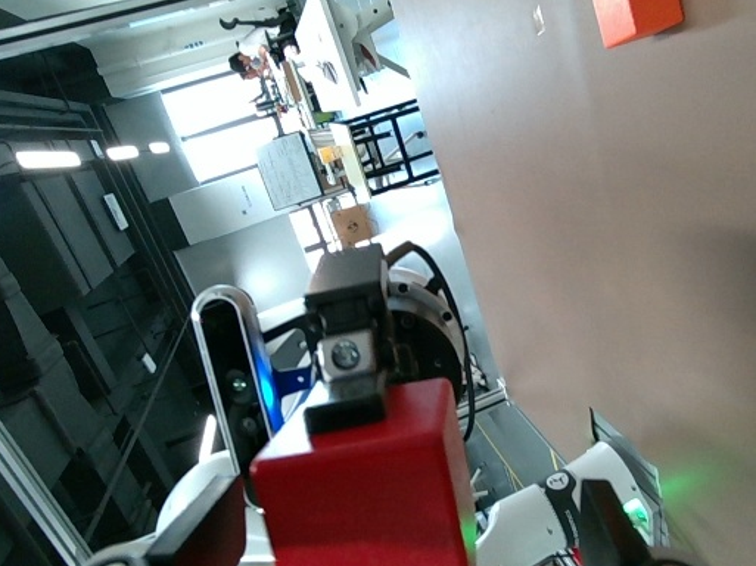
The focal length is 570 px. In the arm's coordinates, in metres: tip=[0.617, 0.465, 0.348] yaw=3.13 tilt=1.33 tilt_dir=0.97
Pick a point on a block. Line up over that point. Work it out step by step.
Block: pixel (364, 510)
Going straight down, the gripper lands at: (418, 491)
Offset right in the picture: about -0.001 m
Offset up in the picture: about 0.001 m
Picture right, in the arm's axes = (cos(yaw), sin(yaw)) = (cos(3.13), sin(3.13)) = (-1.000, 0.012)
Picture up, in the arm's axes = (-sin(yaw), cos(yaw)) = (-0.012, -1.000)
Move = offset right * picture right + offset up * picture up = -0.001 * (-1.000, 0.012) + 0.001 * (-0.012, -1.000) = (0.001, -0.001) m
New position = tip + move = (0.617, 0.465) + (0.001, -0.001) = (0.618, 0.464) m
Distance to move = sqrt(0.001^2 + (-0.001)^2) = 0.001 m
Lined up to begin with (within 0.02 m)? 0.001 < 0.02, so yes
